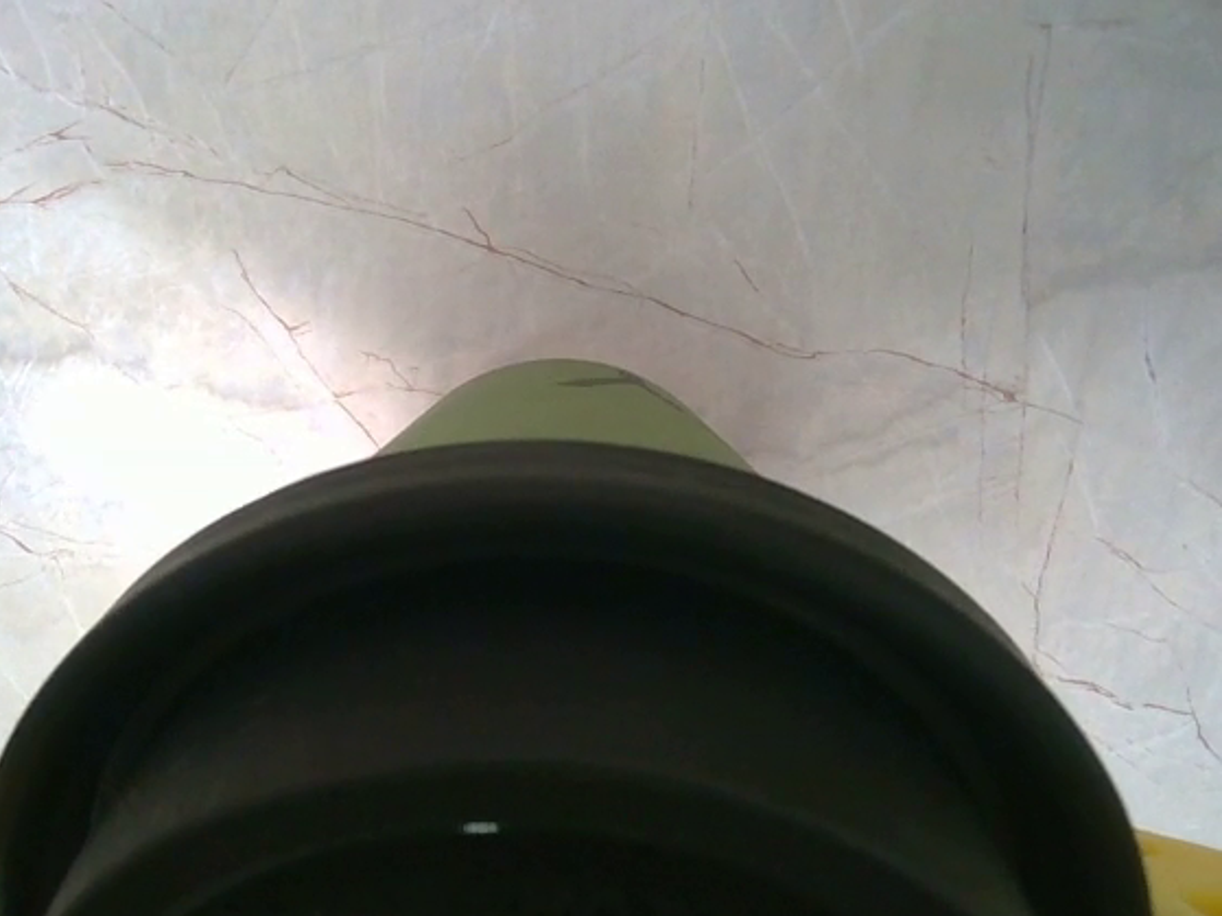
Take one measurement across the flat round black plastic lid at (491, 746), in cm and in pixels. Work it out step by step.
Physical size ≈ 7.6 cm
Endpoints: (9, 746), (1085, 746)
Apparent size = 1085 − 9 = 1076 px
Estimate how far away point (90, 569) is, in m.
0.179
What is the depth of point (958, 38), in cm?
13.2
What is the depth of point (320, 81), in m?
0.140
